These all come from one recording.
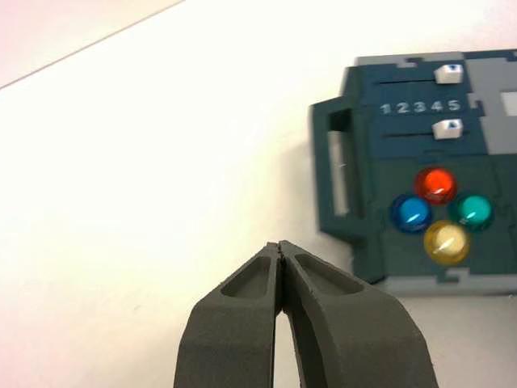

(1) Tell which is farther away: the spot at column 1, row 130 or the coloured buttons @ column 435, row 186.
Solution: the spot at column 1, row 130
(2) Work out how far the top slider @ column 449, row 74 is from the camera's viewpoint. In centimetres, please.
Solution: roughly 30.9 centimeters
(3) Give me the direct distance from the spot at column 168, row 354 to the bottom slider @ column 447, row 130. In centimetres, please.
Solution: roughly 32.5 centimeters
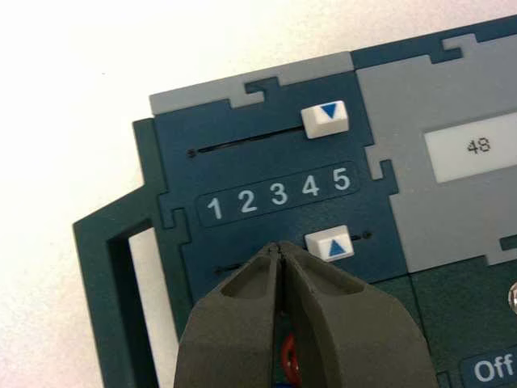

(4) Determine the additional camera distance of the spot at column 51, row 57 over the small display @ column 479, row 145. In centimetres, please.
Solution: roughly 9.0 centimeters
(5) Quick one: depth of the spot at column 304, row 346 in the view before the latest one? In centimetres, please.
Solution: roughly 10.8 centimeters
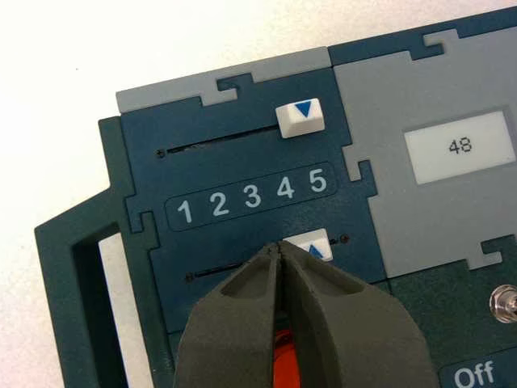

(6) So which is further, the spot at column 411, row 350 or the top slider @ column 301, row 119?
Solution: the top slider @ column 301, row 119
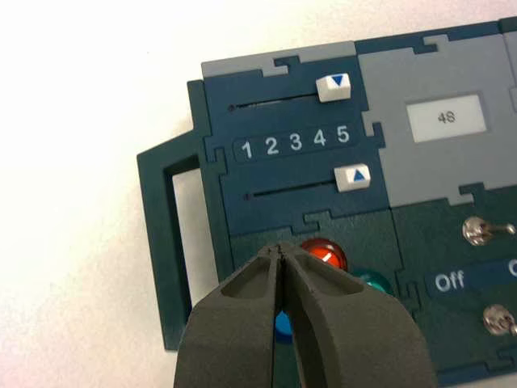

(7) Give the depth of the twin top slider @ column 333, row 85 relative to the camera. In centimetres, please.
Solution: roughly 20.5 centimeters
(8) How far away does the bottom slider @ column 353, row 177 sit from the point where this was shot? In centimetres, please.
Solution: roughly 20.7 centimeters
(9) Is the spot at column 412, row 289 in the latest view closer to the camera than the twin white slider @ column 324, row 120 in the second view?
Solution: no
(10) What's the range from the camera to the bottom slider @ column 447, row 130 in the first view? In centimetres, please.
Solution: roughly 29.0 centimeters
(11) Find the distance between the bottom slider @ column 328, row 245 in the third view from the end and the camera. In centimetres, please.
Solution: roughly 14.7 centimeters
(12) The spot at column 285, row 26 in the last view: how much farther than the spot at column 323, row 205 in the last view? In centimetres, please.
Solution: roughly 10.6 centimeters
